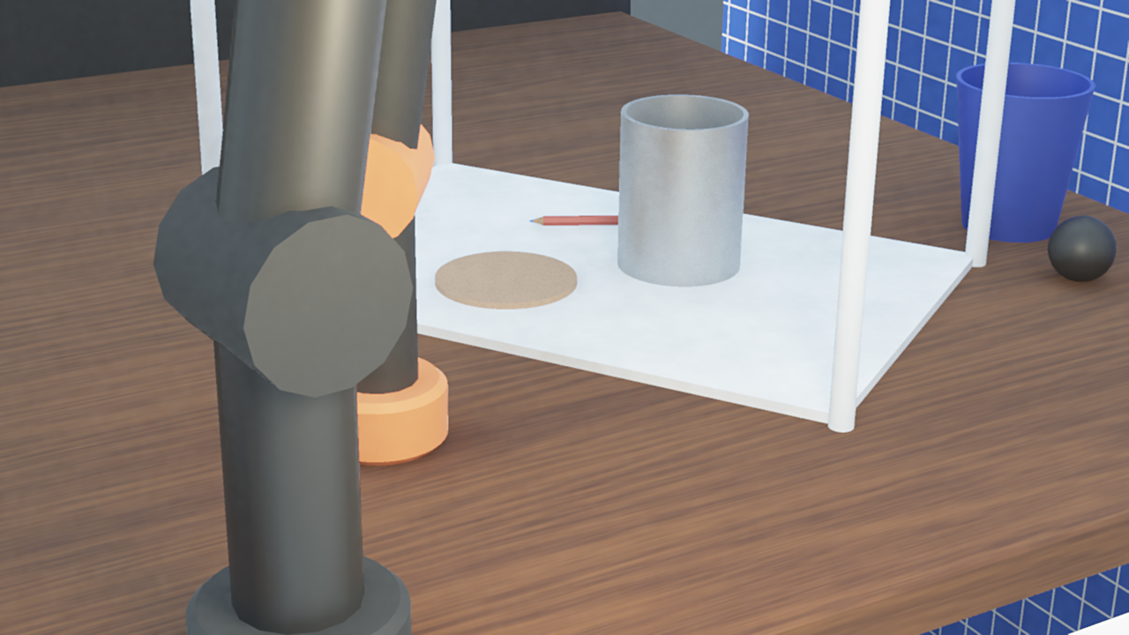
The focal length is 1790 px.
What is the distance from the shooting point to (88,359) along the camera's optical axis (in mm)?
1033

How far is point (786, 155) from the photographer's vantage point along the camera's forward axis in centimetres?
140.3

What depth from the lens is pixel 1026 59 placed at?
154.9cm

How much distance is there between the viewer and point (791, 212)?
4.205 ft

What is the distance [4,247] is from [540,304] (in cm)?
37.4

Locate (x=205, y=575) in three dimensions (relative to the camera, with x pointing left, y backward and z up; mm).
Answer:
(163, -816, -117)

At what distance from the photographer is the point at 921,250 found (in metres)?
1.20

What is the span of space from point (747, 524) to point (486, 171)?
537 millimetres

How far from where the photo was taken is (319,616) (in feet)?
2.33

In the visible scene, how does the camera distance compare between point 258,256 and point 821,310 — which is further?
point 821,310

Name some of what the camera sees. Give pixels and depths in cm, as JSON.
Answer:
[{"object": "ball", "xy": [1081, 249], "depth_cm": 113.8}, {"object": "coaster", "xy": [505, 280], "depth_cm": 112.7}]

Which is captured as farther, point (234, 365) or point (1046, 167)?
point (1046, 167)

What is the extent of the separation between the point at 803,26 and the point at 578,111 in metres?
0.40

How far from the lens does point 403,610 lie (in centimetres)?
73.0

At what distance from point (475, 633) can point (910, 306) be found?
0.44m

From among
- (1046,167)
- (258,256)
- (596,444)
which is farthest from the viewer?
(1046,167)

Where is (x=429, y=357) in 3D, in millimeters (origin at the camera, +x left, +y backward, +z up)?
(78, -1041, -23)

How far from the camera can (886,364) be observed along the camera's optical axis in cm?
103.0
